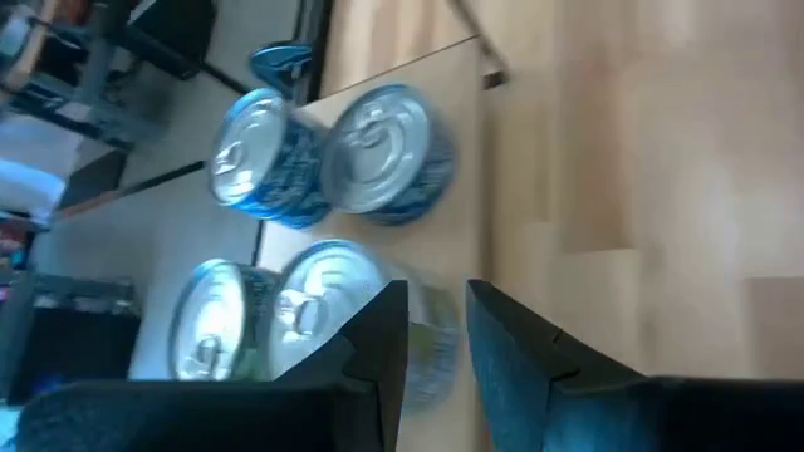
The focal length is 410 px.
How far does the hand need to go straight ahead to be even with the silver lid at (378, 143), in cm? Use a full sentence.
The remaining forward travel before the fingers are even with the silver lid at (378, 143) is 15.1 cm.

Which way should the end effector shift to line up with the silver tin at (228, 293), left or right? Use a full sentence.
To center on the silver tin at (228, 293), the arm must translate left.

wrist cam: the silver lid at (378, 143) above or below the jaws' center line, how far
Report lengths in cm. Use a full sentence.
The vertical component of the silver lid at (378, 143)'s offset from the gripper axis, in the wrist image, is 2.0 cm up.

